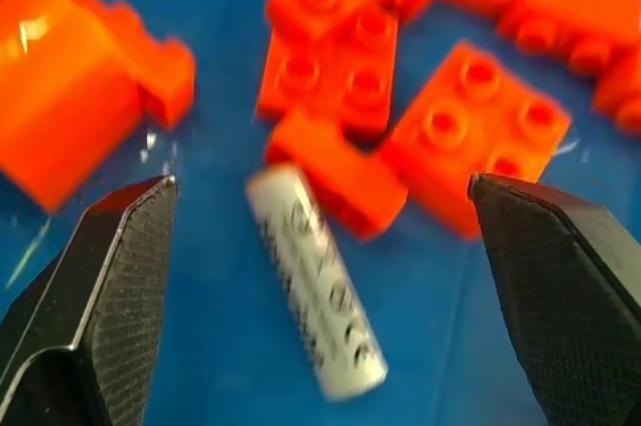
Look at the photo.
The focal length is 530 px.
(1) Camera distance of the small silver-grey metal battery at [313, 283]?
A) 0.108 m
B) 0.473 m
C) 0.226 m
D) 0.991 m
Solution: A
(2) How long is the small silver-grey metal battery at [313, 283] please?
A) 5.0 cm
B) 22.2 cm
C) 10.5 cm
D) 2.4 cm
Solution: A
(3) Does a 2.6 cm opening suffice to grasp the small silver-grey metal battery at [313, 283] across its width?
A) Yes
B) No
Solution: A
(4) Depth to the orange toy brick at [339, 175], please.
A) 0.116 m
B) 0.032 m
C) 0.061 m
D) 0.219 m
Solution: A
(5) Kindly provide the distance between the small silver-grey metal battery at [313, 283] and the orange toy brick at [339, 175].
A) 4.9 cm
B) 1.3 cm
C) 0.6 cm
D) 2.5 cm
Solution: D
